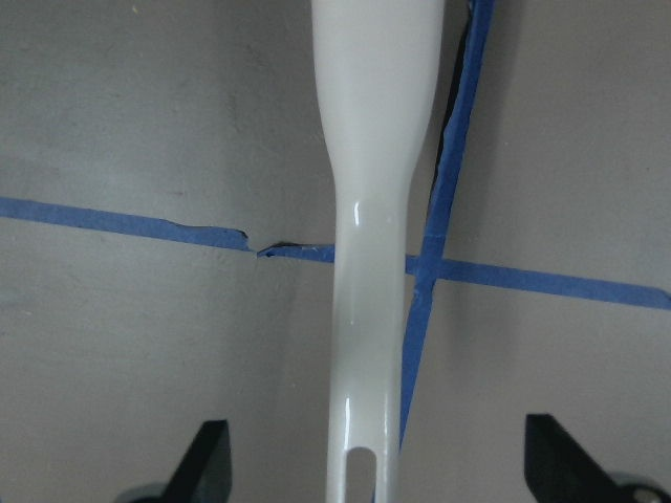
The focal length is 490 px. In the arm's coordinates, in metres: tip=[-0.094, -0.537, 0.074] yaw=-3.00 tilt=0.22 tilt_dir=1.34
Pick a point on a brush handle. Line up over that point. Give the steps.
Brush handle: at (375, 46)
Where the gripper would land: (373, 428)
Error right in the picture ~ 0.000 m
Error up in the picture ~ 0.117 m
Picture right, in the arm's axes = (cos(yaw), sin(yaw)) = (cos(-3.00), sin(-3.00)) = (-0.990, -0.141)
Picture up, in the arm's axes = (-sin(yaw), cos(yaw)) = (0.141, -0.990)
Move = error right * picture right + error up * picture up = 0.000 * (-0.990, -0.141) + 0.117 * (0.141, -0.990) = (0.016, -0.116) m
Target = tip + move = (-0.094, -0.537) + (0.016, -0.116) = (-0.078, -0.653) m
Length of the move = sqrt(0.016**2 + (-0.116)**2) = 0.117 m
Lined up before moving (within 0.02 m)? 0.117 >= 0.02, so no
